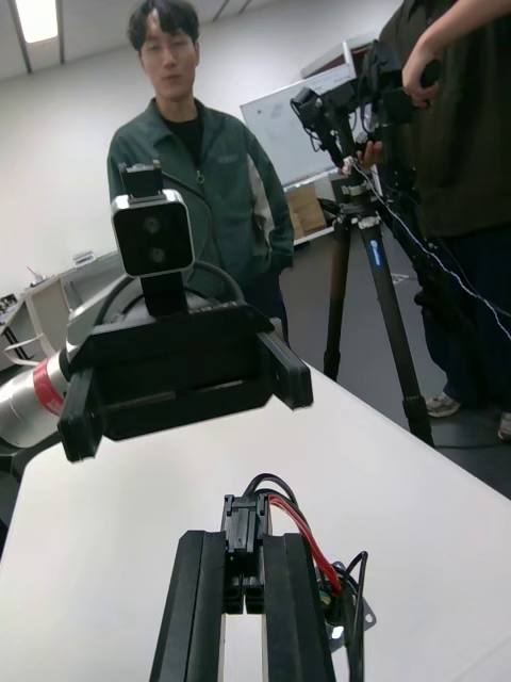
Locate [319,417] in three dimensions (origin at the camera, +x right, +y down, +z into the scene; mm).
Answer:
(134, 143, 800)

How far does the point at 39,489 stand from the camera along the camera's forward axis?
915mm

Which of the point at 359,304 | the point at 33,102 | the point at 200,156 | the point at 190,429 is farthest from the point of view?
the point at 33,102

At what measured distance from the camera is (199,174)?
3.588 ft

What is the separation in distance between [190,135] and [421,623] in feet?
3.628

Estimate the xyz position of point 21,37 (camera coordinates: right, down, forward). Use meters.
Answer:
(-1.959, -2.621, 3.564)

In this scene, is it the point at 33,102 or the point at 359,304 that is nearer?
the point at 359,304

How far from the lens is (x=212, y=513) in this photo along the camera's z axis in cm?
67.0

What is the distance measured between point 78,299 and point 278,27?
3635 mm

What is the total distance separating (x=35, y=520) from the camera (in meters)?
0.818

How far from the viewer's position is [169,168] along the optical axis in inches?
42.19

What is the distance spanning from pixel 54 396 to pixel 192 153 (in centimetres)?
88.9

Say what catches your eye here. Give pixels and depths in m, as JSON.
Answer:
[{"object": "black plug", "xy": [245, 524], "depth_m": 0.095}]

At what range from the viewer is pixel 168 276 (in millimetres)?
262

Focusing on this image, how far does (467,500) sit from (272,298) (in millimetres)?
872

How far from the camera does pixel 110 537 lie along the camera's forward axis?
700 millimetres

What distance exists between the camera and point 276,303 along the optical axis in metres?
1.323

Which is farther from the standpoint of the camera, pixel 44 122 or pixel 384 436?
pixel 44 122
